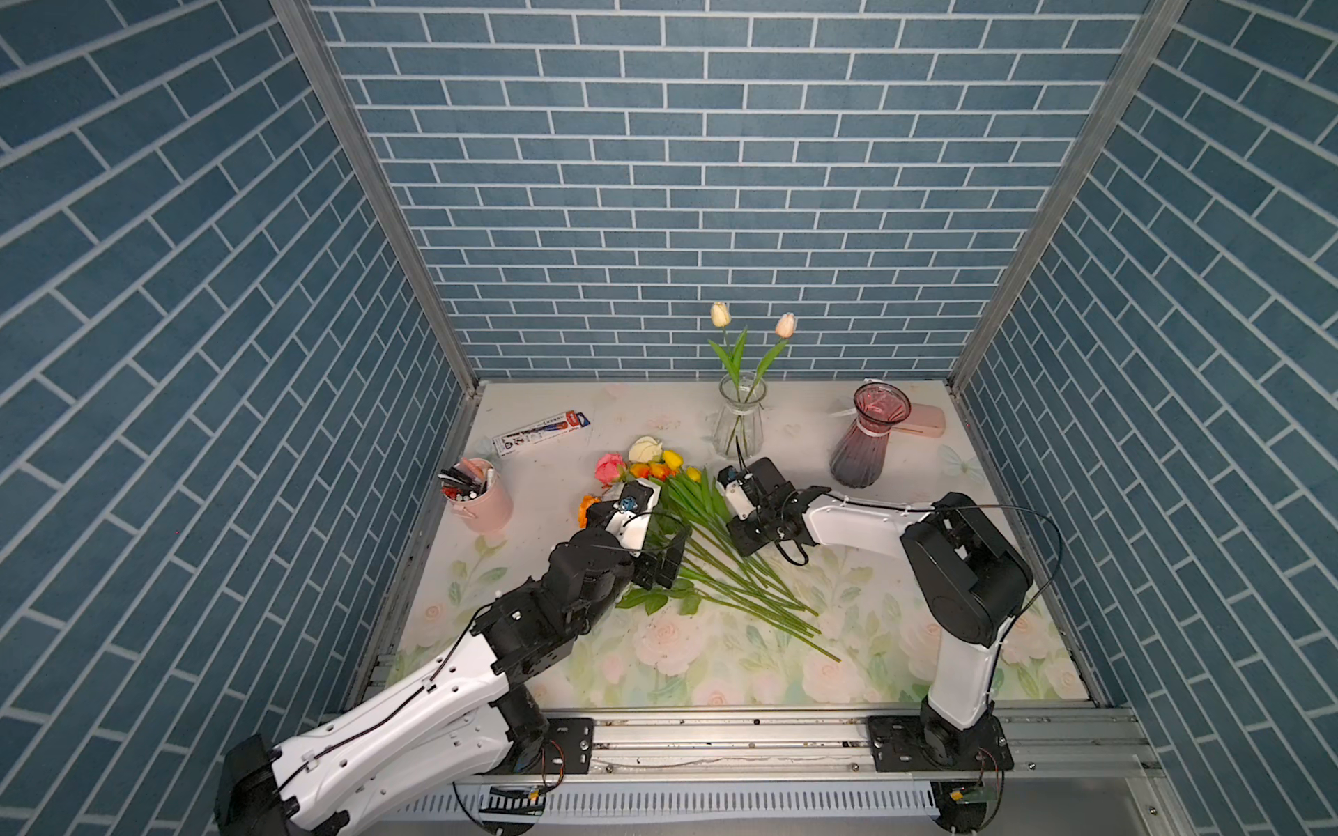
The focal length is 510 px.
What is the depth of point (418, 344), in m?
1.067
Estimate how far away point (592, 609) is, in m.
0.557
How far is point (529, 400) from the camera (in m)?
1.206
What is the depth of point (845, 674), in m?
0.824
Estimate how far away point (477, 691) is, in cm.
48.3
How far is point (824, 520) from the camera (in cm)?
66.2
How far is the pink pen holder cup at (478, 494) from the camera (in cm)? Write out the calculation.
True size: about 9.8 cm
Edges: (456, 513), (501, 476)
Apparent size = sqrt((501 - 456)^2 + (513 - 476)^2) = 58 px
Depth = focal length * true size / apparent size = 510 * 9.8 / 58 = 86.2 cm
